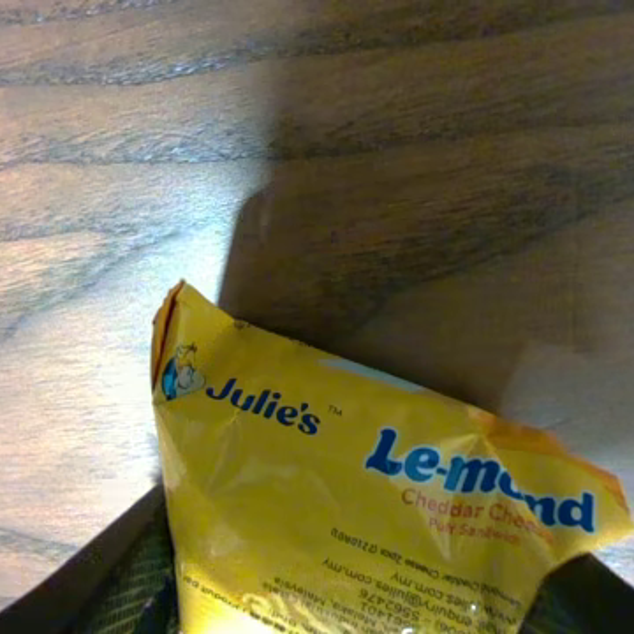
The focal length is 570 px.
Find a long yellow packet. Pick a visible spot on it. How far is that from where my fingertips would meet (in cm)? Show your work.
Where the fingertips would meet: at (321, 524), depth ≈ 9.5 cm
Long yellow packet: at (381, 511), depth ≈ 7.0 cm
Ahead = object depth − fingertip depth = 7.0 − 9.5 = -2.5 cm
Right of the fingertips ≈ 0.7 cm
Down from the fingertips ≈ -1.1 cm
Total distance = √(ahead² + right² + down²) = √((-2.5)² + 0.7² + (-1.1)²) = 2.8 cm
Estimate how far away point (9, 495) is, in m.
0.12
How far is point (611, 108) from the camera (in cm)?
7.1
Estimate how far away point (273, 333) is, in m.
0.09
